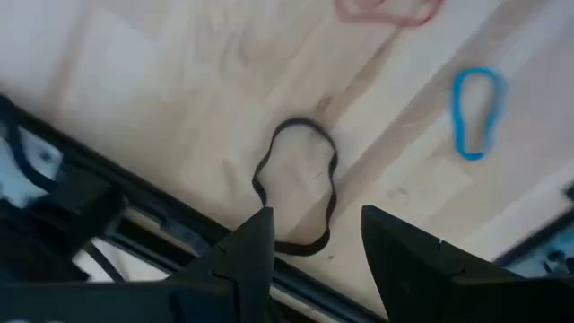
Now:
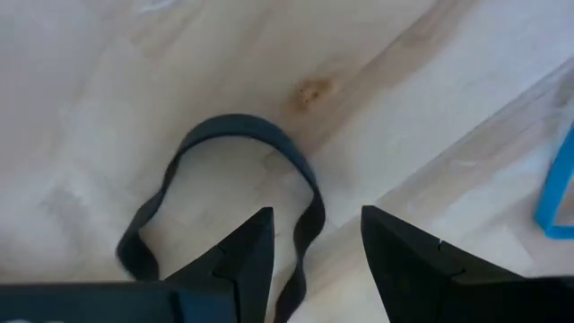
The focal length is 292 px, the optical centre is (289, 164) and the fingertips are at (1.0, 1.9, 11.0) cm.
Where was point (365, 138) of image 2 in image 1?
[353, 119]
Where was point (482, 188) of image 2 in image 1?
[422, 136]
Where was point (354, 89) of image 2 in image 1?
[343, 99]
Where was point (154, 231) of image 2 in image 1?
[265, 175]
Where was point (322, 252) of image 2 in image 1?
[345, 181]
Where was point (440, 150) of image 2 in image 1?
[391, 120]
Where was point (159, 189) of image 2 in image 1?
[265, 156]
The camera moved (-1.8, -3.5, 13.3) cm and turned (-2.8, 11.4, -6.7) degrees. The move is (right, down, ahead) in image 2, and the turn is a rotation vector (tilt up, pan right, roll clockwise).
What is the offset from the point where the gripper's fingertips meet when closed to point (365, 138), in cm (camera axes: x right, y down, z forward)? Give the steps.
In image 1: (353, 119)
Lens distortion: small
Without the rotation = (353, 119) rotated by (2.8, -11.4, 6.7) degrees = (300, 110)
Parallax in x = 300 - 365 = -65 px
Pixels from centre = 300 - 289 = 11 px
Depth = (focal length × move right - pixels from centre × move ahead) / parallax = (292 × (-1.8) - 11 × 13.3) / (-65) = (-525.6 - 146.3) / (-65) = -671.9 / (-65) = 10.3 cm
Right of the camera = (x - centre x) × depth / focal length = (365 - 289) × 10.3 / 292 = 2.7 cm
Down from the camera = (y - centre y) × depth / focal length = (138 - 164) × 10.3 / 292 = -0.9 cm
Offset = (right, down, depth) - fingertips = (2.7, -0.9, 10.3) - (1.0, 1.9, 11.0) = (1.7, -2.8, -0.7) cm
Would the fingertips close on that exact spot? no
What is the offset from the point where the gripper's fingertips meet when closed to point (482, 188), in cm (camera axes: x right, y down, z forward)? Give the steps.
In image 1: (422, 136)
Lens distortion: small
Without the rotation = (422, 136) rotated by (2.8, -11.4, 6.7) degrees = (360, 135)
Parallax in x = 360 - 482 = -122 px
Pixels from centre = 360 - 289 = 71 px
Depth = (focal length × move right - pixels from centre × move ahead) / parallax = (292 × (-1.8) - 71 × 13.3) / (-122) = (-525.6 - 944.3) / (-122) = -1469.9 / (-122) = 12.0 cm
Right of the camera = (x - centre x) × depth / focal length = (482 - 289) × 12.0 / 292 = 7.9 cm
Down from the camera = (y - centre y) × depth / focal length = (188 - 164) × 12.0 / 292 = 1.0 cm
Offset = (right, down, depth) - fingertips = (7.9, 1.0, 12.0) - (1.0, 1.9, 11.0) = (6.9, -0.9, 1.0) cm
Would the fingertips close on that exact spot? no
